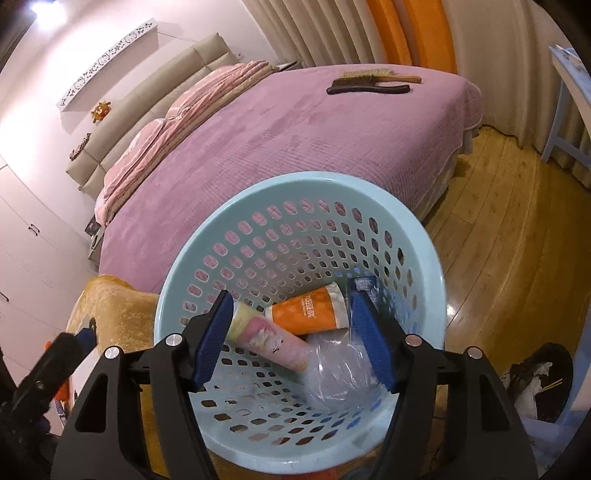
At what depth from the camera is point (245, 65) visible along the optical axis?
1344mm

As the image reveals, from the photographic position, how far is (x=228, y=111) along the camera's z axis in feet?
3.819

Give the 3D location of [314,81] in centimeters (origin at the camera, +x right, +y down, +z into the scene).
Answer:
(9.1, -74.6, 87.8)

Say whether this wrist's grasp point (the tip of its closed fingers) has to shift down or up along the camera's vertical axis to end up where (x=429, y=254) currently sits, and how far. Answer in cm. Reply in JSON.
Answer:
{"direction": "up", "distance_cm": 2.7}

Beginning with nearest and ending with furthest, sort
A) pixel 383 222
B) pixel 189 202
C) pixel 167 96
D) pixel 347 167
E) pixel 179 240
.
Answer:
pixel 383 222 → pixel 347 167 → pixel 179 240 → pixel 189 202 → pixel 167 96

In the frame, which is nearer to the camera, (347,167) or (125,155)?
(347,167)

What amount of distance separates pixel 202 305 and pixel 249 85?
161.9cm

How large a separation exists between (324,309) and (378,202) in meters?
0.177

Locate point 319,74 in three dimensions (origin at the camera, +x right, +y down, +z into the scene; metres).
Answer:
(0.123, -0.842, 0.927)

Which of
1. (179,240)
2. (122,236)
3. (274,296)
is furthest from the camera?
(122,236)

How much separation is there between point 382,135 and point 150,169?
1.415 m

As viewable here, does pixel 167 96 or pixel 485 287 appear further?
pixel 167 96

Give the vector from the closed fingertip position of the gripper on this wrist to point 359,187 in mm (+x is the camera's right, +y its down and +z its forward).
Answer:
(54, -82, 57)

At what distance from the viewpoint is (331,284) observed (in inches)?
12.43

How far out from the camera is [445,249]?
75.7 cm

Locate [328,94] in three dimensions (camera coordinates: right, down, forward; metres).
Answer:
(0.123, -0.544, 0.718)

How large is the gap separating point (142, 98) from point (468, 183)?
240.9 cm

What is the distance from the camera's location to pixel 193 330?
0.267 feet

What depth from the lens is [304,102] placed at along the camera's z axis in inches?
29.77

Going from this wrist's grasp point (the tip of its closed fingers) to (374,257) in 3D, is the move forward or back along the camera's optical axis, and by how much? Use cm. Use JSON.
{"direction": "forward", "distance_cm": 10.6}

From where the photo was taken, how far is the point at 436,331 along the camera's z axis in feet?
0.340

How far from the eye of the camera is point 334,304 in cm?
29.4

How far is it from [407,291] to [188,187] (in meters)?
0.797

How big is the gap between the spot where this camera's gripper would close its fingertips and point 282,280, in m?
0.203

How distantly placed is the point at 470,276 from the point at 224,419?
0.879m

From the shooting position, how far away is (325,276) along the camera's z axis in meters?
0.328

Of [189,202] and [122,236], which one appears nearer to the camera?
[189,202]
